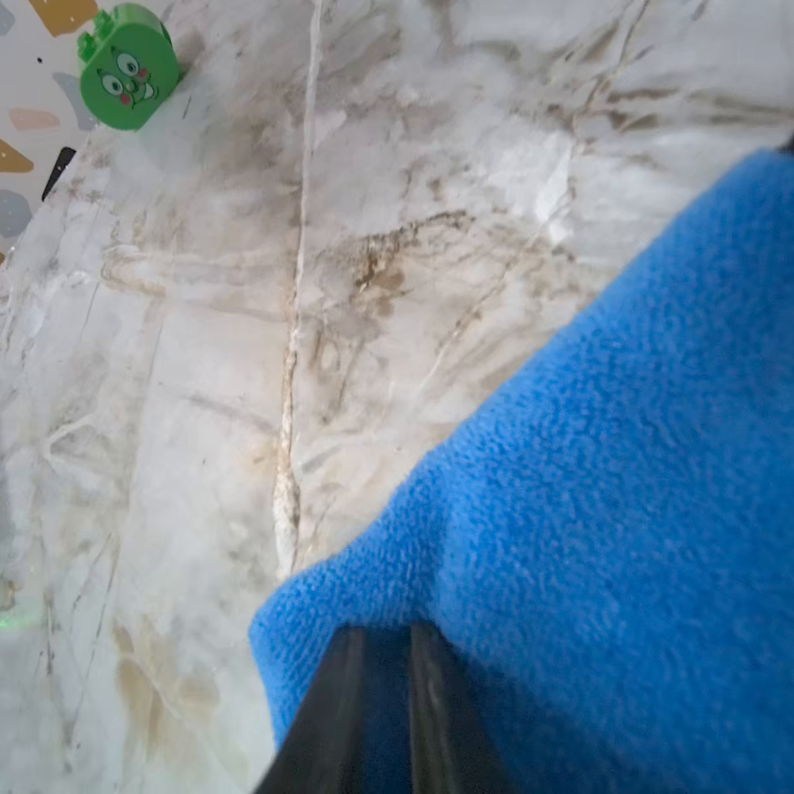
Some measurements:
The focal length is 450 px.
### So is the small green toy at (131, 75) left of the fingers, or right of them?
left

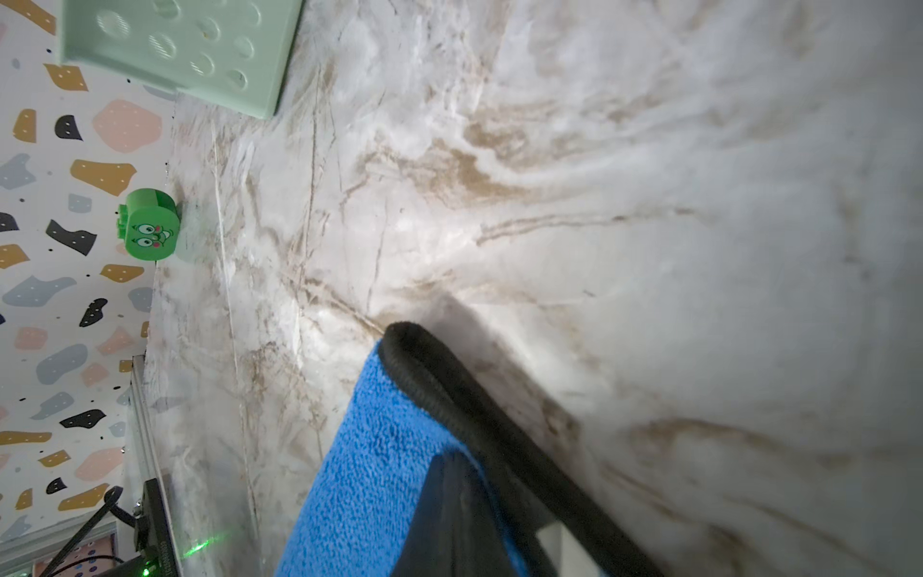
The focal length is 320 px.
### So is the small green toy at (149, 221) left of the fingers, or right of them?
left

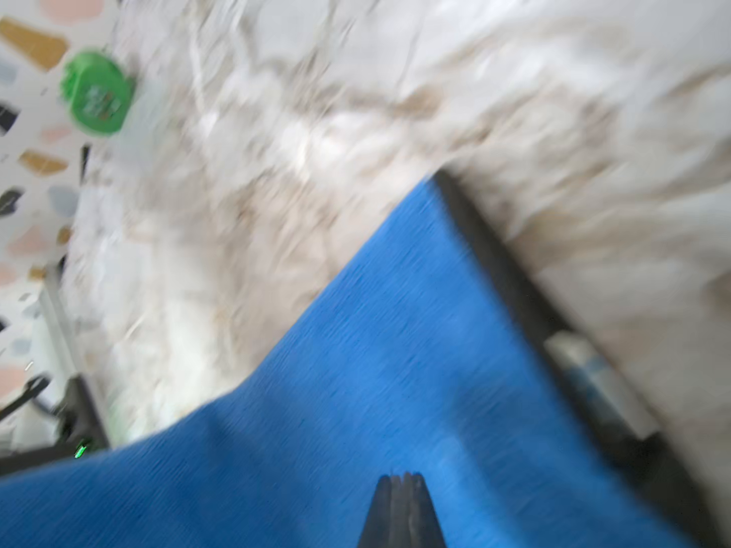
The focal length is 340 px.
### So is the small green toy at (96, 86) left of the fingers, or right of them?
left

